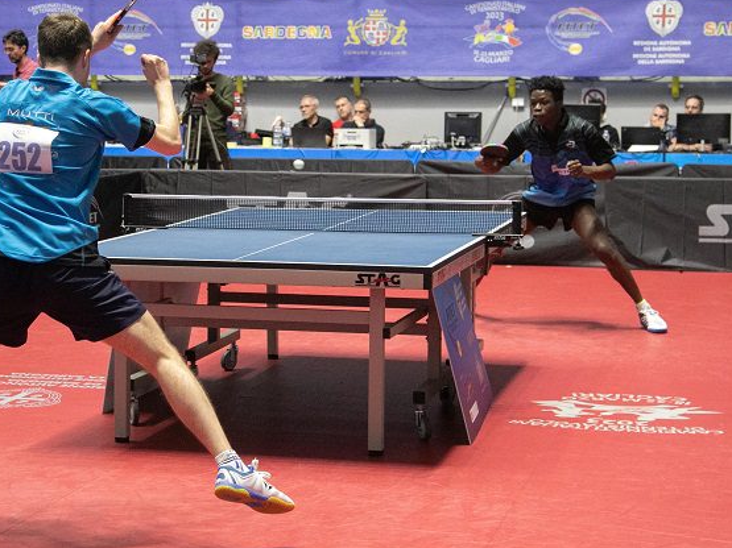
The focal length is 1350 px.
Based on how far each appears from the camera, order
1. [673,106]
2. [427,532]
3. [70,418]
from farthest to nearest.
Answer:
[673,106] → [70,418] → [427,532]

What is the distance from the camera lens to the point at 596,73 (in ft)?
57.4

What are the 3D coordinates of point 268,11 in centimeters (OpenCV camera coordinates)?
(-133, -358, 1821)

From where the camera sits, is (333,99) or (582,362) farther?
(333,99)

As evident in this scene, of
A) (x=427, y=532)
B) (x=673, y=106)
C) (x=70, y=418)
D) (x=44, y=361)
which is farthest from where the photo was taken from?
(x=673, y=106)

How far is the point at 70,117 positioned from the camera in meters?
5.08

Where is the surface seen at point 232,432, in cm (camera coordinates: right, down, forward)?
(-70, 83, 705)

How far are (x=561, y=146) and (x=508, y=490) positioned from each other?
4.44m

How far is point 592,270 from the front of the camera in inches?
542

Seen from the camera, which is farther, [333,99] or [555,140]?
[333,99]

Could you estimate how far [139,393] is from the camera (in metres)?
7.08

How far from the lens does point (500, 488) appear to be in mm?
6085

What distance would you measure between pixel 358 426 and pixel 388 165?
8.10 meters

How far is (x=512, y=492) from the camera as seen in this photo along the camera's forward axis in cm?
602

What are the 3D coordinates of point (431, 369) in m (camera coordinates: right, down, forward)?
(0.35, 0.51, 7.22)

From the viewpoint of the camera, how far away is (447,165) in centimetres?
1447

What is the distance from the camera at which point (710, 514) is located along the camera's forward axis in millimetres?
5686

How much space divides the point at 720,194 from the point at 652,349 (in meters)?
4.44

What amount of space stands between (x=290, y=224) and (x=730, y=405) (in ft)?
9.45

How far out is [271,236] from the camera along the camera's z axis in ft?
25.7

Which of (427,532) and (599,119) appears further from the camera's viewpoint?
(599,119)

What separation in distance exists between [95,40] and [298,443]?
2.44 metres

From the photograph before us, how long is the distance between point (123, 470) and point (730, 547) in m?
2.76
